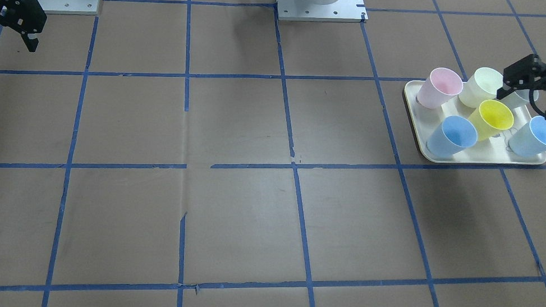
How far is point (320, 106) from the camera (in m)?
0.946
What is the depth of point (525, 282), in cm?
76.9
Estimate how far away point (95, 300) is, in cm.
71.5
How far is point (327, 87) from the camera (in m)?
0.975
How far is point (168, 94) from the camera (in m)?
0.943
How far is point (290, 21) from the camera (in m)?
1.080
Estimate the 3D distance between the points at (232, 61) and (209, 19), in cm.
15.2
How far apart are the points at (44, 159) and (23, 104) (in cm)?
15.8
